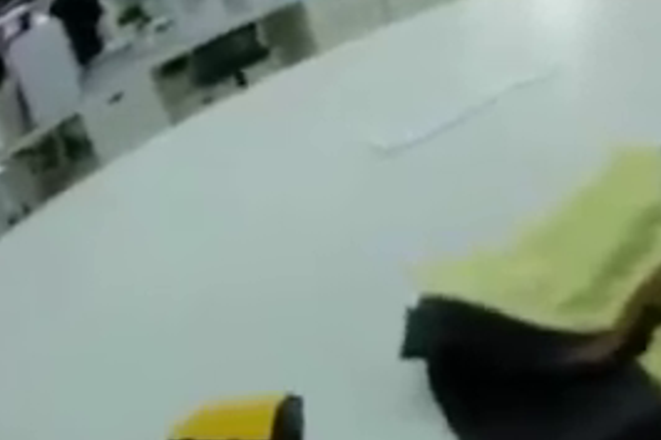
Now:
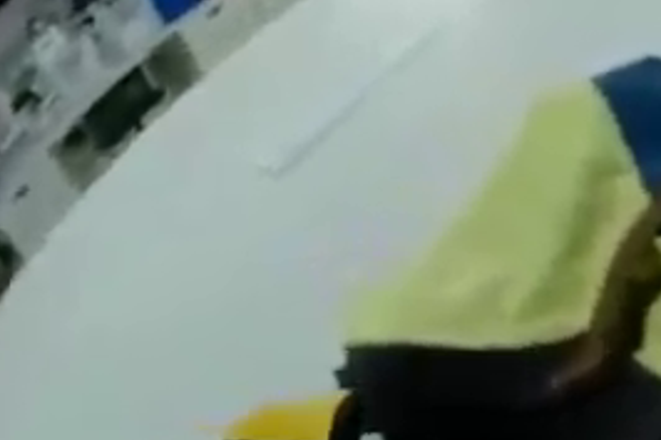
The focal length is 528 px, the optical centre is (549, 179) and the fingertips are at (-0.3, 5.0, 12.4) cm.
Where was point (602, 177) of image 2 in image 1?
[649, 223]
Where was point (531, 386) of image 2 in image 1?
[548, 357]
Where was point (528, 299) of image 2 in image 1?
[569, 297]
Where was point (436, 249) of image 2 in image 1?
[507, 244]
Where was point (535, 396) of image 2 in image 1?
[549, 364]
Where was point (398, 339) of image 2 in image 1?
[464, 298]
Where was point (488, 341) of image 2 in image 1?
[532, 318]
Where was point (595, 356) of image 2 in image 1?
[605, 349]
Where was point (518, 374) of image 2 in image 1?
[541, 346]
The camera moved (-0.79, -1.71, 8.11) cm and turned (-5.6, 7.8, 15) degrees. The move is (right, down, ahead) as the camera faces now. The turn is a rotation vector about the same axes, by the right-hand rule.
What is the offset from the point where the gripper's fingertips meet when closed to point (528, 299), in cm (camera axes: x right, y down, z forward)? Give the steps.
In image 1: (569, 297)
Lens distortion: small
With the camera's turn undone = (569, 297) rotated by (5.6, -7.8, -15) degrees = (521, 245)
Shift in y = 245 - 299 = -54 px
Pixels from centre = 245 - 179 = 66 px
Depth = (focal length × move down - pixels from centre × move ahead) / shift = (528 × (-1.71) - 66 × 8.11) / (-54) = (-902.88 - 535.26) / (-54) = -1438.14 / (-54) = 26.6 cm
Right of the camera = (x - centre x) × depth / focal length = (528 - 549) × 26.6 / 528 = -1.1 cm
Down from the camera = (y - centre y) × depth / focal length = (299 - 179) × 26.6 / 528 = 6.0 cm
From the fingertips = (right, down, depth) - fingertips = (-1.1, 6.0, 26.6) - (-0.3, 5.0, 12.4) = (-0.8, 1.0, 14.2) cm
Between the fingers? no
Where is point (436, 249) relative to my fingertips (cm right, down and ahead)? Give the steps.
In image 1: (507, 244)
Lens distortion: small
With the camera's turn undone = (507, 244) rotated by (5.6, -7.8, -15) degrees = (447, 211)
Shift in y = 211 - 249 = -38 px
Pixels from centre = 211 - 179 = 32 px
Depth = (focal length × move down - pixels from centre × move ahead) / shift = (528 × (-1.71) - 32 × 8.11) / (-38) = (-902.88 - 259.52) / (-38) = -1162.4 / (-38) = 30.6 cm
Right of the camera ≈ -6.7 cm
Down from the camera ≈ 4.2 cm
From the fingertips = (right, down, depth) - fingertips = (-6.7, 4.2, 30.6) - (-0.3, 5.0, 12.4) = (-6.4, -0.8, 18.2) cm
Between the fingers? no
